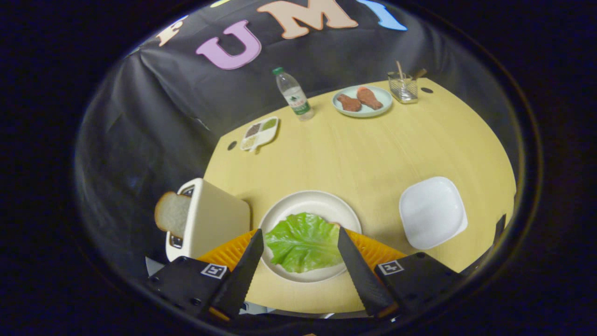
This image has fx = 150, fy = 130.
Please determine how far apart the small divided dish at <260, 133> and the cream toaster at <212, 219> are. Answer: 42.4 cm
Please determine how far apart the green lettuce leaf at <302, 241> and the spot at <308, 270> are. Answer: 6.6 cm
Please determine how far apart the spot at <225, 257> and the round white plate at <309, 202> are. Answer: 24.4 cm
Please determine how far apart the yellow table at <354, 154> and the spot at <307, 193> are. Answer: 16.4 cm
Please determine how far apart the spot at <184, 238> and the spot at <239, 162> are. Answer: 40.5 cm
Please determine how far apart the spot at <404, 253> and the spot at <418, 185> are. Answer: 15.6 cm
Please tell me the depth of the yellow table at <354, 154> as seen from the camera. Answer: 36.2 cm
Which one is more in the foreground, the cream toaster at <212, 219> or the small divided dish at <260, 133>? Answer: The cream toaster
